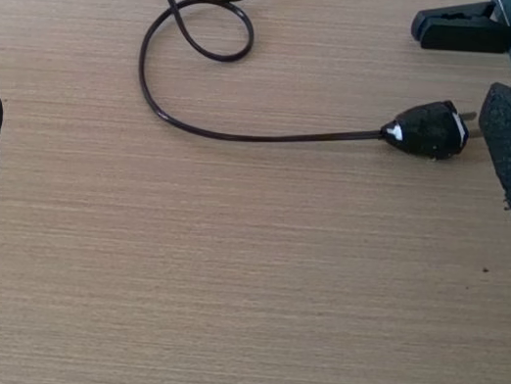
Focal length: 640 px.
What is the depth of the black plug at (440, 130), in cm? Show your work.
Real size: about 4.1 cm
Edge pixels: (396, 116), (467, 139)
Size in pixels = sqrt((467 - 396)^2 + (139 - 116)^2) = 75 px
Distance from the camera = focal length * real size / size in pixels = 640 * 4.1 / 75 = 35.0 cm
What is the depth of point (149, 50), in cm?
42.2
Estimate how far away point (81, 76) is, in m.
0.40
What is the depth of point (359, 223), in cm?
33.4
